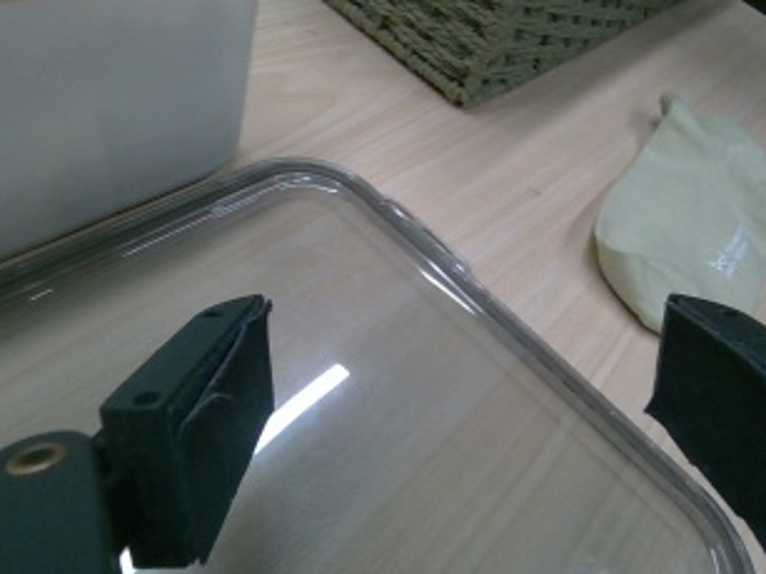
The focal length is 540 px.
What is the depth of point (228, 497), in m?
0.079
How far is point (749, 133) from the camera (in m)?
0.321
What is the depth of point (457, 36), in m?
0.231
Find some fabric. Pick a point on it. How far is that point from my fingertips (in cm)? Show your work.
Where the fingertips would meet: at (459, 327), depth ≈ 11.4 cm
Fabric: at (704, 203), depth ≈ 26.2 cm
Ahead = object depth - fingertip depth = 26.2 - 11.4 = 14.8 cm
Right of the fingertips ≈ 13.2 cm
Down from the fingertips ≈ -5.1 cm
Total distance = √(ahead² + right² + down²) = √(14.8² + 13.2² + (-5.1)²) = 20.5 cm
